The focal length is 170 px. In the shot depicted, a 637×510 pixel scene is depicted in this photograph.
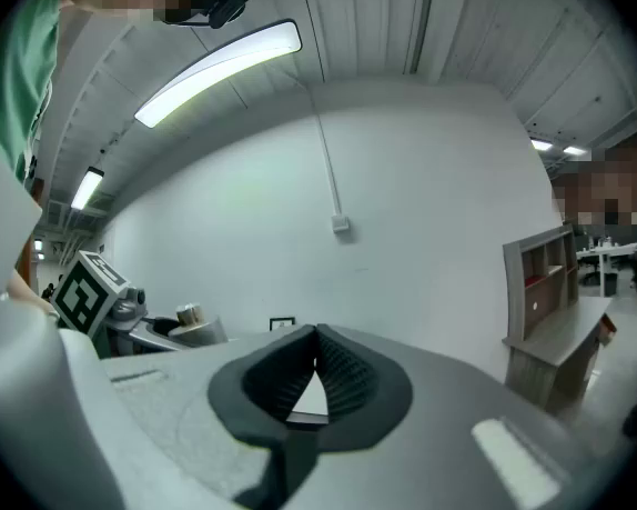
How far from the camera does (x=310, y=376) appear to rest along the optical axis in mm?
103

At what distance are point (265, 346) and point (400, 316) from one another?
0.923 metres

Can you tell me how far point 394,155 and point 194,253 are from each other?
1546 millimetres

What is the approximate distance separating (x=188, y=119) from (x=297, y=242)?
167.2cm

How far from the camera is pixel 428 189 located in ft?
2.769

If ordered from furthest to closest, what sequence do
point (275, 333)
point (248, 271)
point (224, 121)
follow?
point (224, 121)
point (248, 271)
point (275, 333)

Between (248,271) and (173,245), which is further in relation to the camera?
(173,245)

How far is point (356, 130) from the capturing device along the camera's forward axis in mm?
940

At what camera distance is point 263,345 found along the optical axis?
0.269 feet

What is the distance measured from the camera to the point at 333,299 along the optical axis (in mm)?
892

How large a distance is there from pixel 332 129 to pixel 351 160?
0.300 metres

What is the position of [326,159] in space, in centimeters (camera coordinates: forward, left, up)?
(95.7, -5.4, 60.1)

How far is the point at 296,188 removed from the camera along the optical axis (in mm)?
974

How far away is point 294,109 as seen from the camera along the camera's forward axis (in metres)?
1.036

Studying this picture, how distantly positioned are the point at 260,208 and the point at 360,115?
97.0 centimetres

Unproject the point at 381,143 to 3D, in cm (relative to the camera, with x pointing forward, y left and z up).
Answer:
(90.7, -40.8, 70.7)

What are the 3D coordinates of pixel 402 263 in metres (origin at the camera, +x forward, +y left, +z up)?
(0.847, -0.449, -0.052)

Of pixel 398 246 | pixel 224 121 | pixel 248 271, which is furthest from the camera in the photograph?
pixel 224 121

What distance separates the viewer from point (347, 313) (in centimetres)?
87.3

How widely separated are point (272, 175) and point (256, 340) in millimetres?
1123

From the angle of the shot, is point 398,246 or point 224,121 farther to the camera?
point 224,121

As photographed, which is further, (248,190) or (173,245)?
(173,245)

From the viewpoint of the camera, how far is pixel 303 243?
942mm
